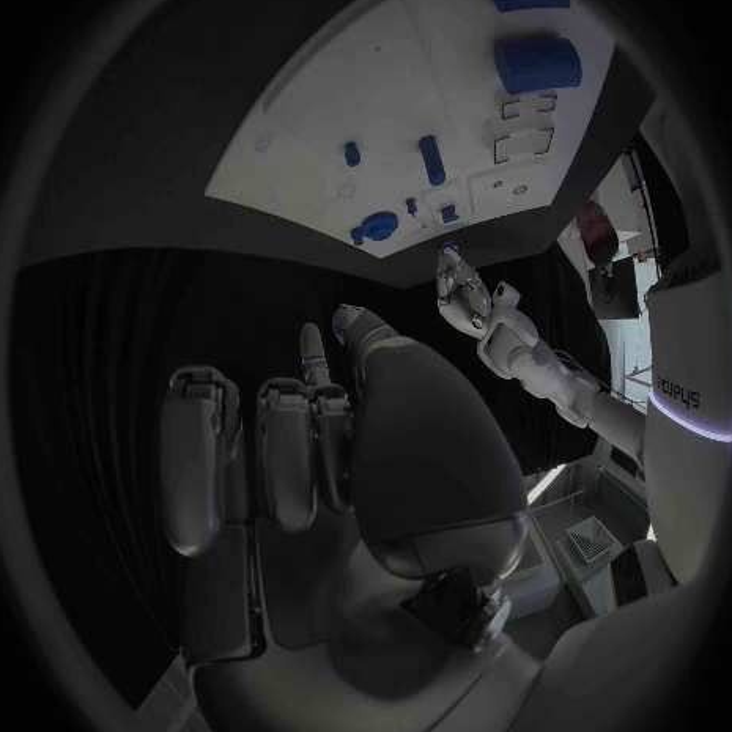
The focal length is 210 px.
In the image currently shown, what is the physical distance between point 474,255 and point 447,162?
460 millimetres

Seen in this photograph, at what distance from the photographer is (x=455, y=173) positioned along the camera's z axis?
0.700ft

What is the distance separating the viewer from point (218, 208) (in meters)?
0.187

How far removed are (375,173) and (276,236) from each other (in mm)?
182

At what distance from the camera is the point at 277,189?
191mm

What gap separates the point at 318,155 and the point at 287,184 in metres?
0.049

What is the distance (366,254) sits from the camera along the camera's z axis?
46.0cm

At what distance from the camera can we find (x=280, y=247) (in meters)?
0.331

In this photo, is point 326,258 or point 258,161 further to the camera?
point 326,258

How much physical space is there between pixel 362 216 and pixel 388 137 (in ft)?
0.502

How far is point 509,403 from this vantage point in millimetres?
1040

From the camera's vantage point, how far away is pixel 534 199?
24.9cm

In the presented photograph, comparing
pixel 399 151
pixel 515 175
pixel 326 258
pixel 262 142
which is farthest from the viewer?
pixel 326 258

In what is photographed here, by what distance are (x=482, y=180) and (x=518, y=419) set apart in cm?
119.3

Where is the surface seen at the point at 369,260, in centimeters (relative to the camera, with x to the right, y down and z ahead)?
(0.8, -21.0, 50.2)

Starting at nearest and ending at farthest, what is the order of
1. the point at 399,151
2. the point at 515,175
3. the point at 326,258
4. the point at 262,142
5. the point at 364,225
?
the point at 262,142, the point at 399,151, the point at 515,175, the point at 364,225, the point at 326,258

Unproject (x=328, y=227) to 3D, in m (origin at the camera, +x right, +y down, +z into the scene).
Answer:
(-0.058, -0.173, 0.301)

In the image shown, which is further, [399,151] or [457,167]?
[457,167]

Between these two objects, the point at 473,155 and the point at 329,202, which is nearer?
the point at 473,155

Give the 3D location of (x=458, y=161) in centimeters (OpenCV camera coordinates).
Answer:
(11.0, -19.3, 19.1)

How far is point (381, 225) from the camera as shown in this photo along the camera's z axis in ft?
0.997

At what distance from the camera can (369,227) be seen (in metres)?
0.305

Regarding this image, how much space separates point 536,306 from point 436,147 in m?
1.297
